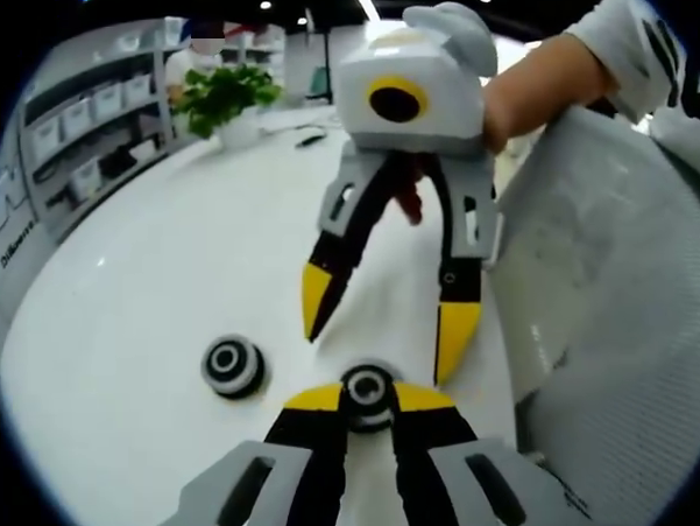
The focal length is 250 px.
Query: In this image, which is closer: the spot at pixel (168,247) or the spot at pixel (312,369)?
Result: spot at pixel (312,369)
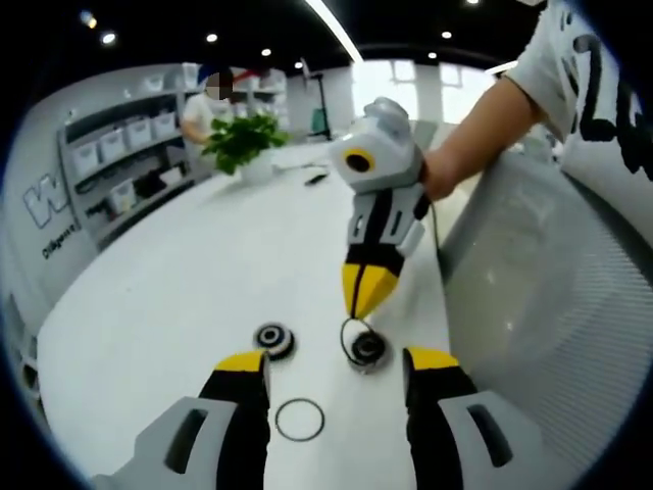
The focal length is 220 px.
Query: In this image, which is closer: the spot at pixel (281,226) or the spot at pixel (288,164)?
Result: spot at pixel (281,226)
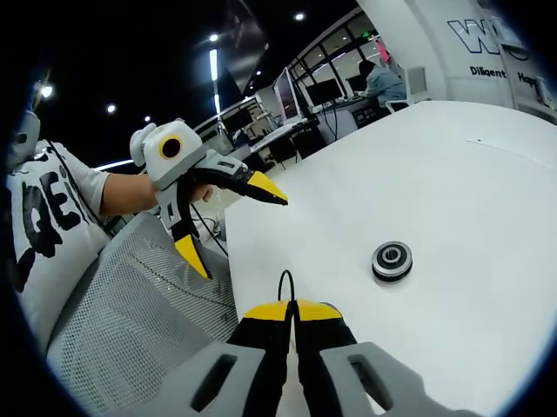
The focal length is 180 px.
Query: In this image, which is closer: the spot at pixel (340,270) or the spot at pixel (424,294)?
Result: spot at pixel (424,294)
